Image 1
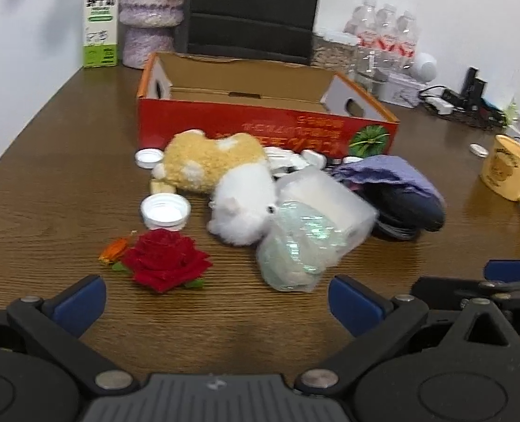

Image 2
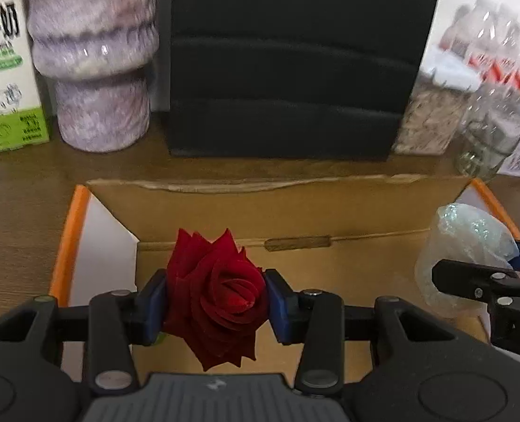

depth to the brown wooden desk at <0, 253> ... 24.0 cm
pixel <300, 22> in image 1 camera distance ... 64.0 cm
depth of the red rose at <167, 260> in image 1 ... 23.5 cm
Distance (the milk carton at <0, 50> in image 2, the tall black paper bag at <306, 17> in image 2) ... 30.7 cm
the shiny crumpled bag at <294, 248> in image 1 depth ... 24.7 cm
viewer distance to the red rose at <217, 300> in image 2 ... 12.9 cm
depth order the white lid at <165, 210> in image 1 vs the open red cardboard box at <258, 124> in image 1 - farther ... the open red cardboard box
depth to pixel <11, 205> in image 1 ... 28.1 cm
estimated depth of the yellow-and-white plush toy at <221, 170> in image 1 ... 31.7 cm
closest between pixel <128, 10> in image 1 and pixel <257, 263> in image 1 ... pixel <257, 263> in image 1
